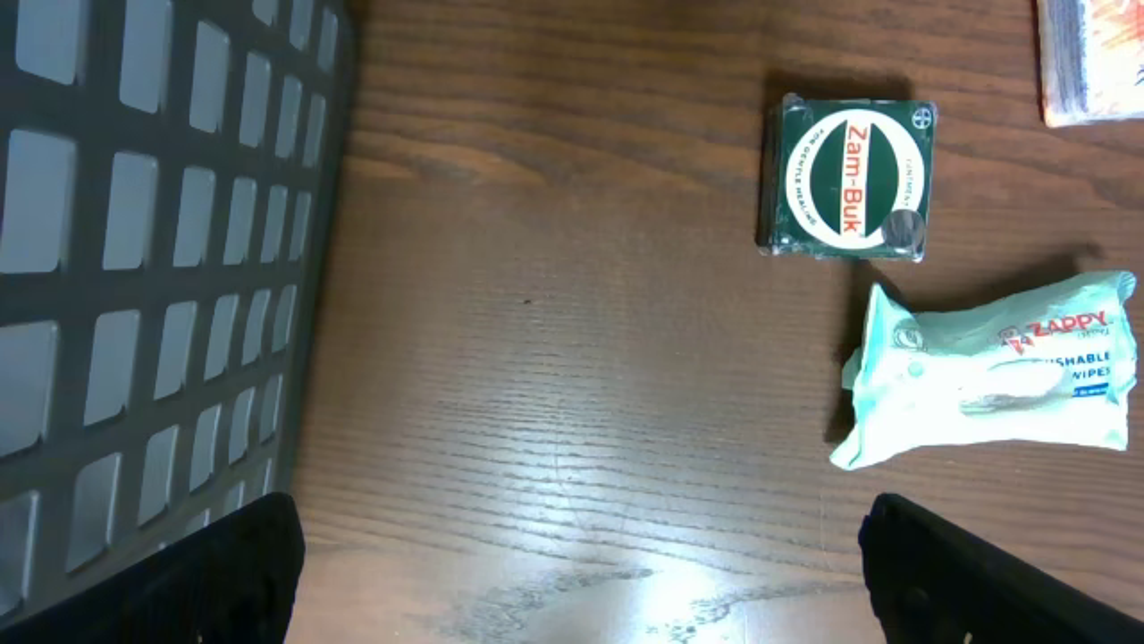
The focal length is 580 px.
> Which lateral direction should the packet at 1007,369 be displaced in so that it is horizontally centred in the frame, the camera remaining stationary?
left
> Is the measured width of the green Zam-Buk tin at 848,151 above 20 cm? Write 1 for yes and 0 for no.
0
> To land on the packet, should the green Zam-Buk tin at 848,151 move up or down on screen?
down
